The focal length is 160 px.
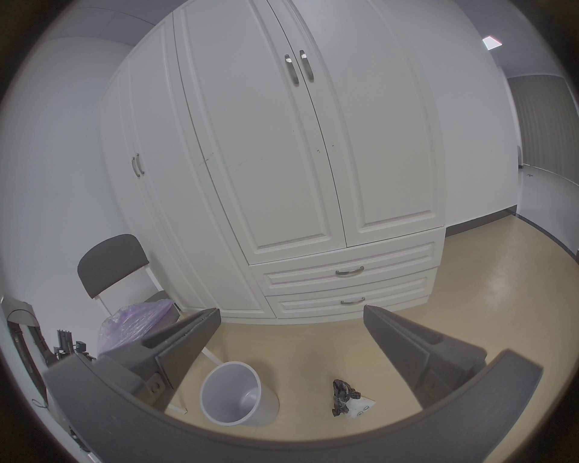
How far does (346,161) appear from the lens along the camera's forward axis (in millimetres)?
422

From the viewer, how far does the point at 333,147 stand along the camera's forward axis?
0.412 m

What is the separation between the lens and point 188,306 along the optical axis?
0.920 m

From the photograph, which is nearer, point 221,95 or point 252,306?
point 221,95

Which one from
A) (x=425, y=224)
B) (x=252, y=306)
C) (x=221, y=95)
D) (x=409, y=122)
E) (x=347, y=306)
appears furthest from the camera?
(x=252, y=306)

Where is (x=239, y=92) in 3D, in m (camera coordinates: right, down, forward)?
(-0.153, -0.433, 0.374)

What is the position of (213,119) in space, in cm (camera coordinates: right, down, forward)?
(-24.9, -37.5, 41.8)

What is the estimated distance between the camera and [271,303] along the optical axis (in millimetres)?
729

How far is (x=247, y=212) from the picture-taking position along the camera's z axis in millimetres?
542

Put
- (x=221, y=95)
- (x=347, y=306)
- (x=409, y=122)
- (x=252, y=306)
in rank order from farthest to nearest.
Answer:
(x=252, y=306)
(x=347, y=306)
(x=221, y=95)
(x=409, y=122)

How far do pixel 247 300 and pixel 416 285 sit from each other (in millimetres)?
811

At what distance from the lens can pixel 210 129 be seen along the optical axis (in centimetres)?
43.4

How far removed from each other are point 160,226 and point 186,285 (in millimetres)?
381

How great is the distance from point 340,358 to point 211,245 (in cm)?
75.0

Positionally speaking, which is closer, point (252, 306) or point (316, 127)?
point (316, 127)

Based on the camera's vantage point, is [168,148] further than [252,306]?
No

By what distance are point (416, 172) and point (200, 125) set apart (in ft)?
2.400

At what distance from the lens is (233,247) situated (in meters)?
0.617

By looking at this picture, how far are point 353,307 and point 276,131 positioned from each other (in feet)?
2.545

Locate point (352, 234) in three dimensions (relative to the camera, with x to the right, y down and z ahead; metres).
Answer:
(0.218, 0.006, 0.513)

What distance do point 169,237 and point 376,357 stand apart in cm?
110.7

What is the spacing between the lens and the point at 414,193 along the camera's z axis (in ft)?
1.371

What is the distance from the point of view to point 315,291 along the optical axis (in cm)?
64.4
